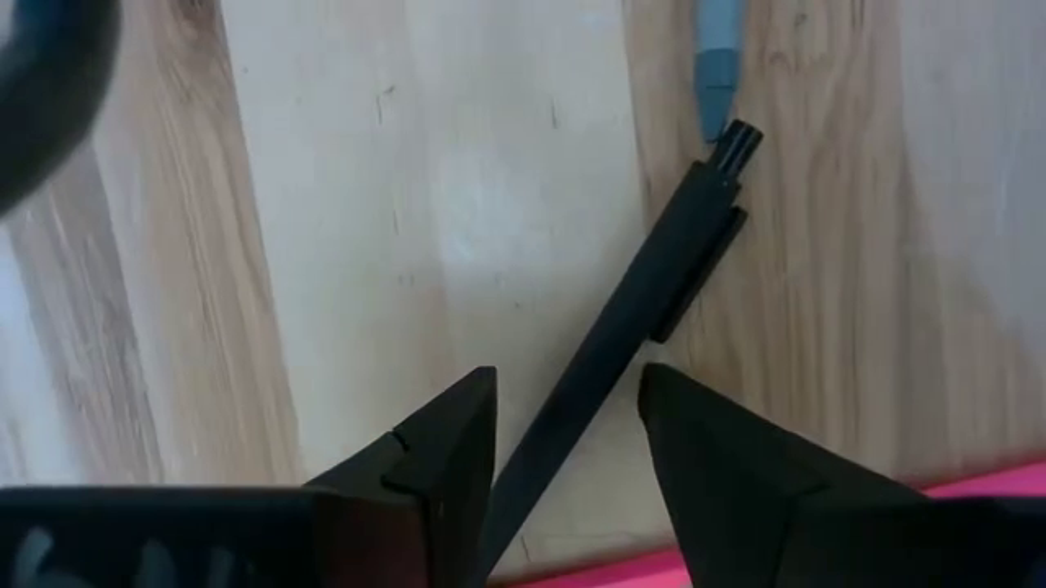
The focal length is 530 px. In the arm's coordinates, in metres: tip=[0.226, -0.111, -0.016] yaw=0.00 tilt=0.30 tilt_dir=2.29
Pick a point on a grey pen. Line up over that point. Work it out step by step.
Grey pen: at (713, 90)
Going straight down, the gripper lands at: (575, 391)
Error right in the image ≈ 0.024 m
Error up in the image ≈ 0.057 m
Image right, in the arm's axes = (cos(yaw), sin(yaw)) = (cos(0.00), sin(0.00)) = (1.000, 0.000)
Image up, in the arm's axes = (-sin(yaw), cos(yaw)) = (0.000, 1.000)
Move = error right · image right + error up · image up = 0.024 · (1.000, 0.000) + 0.057 · (0.000, 1.000) = (0.024, 0.057) m
New position = tip + move = (0.226, -0.111) + (0.024, 0.057) = (0.250, -0.054) m
Distance to move = √(0.024² + 0.057²) = 0.062 m
Already lined up (within 0.02 m)? 0.062 ≥ 0.02, so no
